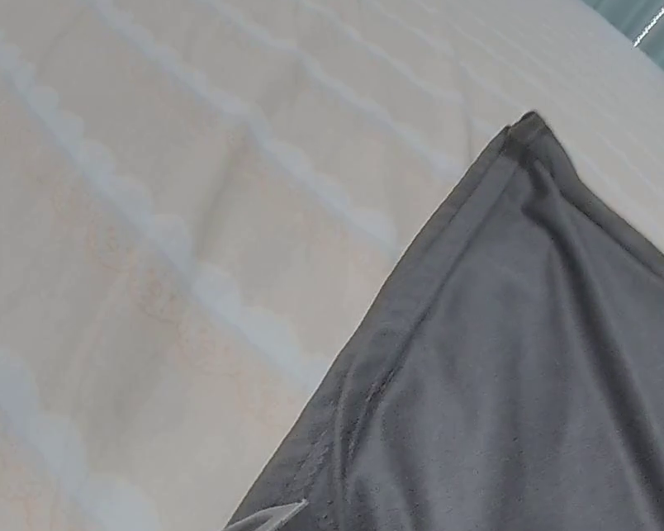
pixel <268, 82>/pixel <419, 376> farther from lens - Pixel <268, 82>
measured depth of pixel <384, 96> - 29 centimetres
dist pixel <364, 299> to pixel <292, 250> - 4 centimetres
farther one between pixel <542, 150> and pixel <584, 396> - Pixel <542, 150>
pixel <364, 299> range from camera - 18 centimetres
